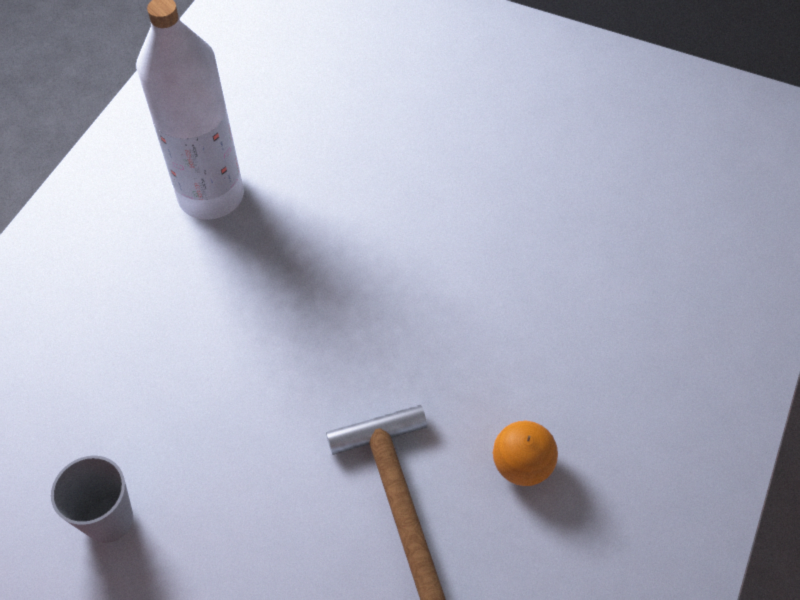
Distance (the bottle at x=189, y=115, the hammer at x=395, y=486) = 18.7 in
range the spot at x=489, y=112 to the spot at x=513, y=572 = 25.5 in
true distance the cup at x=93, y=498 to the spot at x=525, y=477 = 18.2 in
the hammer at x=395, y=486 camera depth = 42.1 in
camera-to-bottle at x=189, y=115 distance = 44.7 in
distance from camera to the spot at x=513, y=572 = 41.1 in
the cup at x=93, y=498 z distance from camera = 42.3 in
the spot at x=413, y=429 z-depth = 44.0 in
